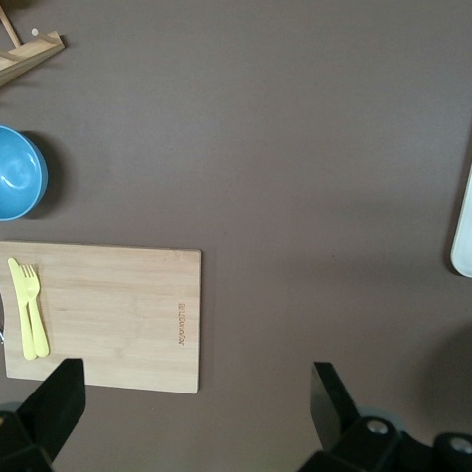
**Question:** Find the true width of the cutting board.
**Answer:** 326mm.

